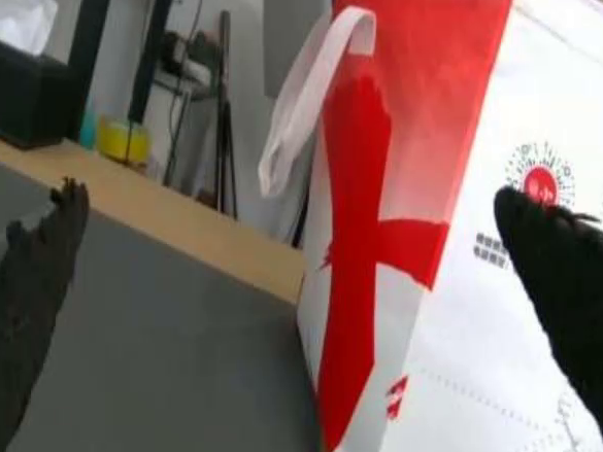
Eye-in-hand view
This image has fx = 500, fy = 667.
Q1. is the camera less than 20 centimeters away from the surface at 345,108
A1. No.

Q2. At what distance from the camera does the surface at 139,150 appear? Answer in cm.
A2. 124.2 centimeters.

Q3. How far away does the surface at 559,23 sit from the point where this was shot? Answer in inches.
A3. 11.8 inches.

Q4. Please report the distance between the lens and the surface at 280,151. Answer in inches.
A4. 15.2 inches.

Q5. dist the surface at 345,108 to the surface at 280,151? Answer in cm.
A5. 5.6 centimeters.

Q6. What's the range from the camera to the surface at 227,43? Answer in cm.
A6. 287.2 centimeters.

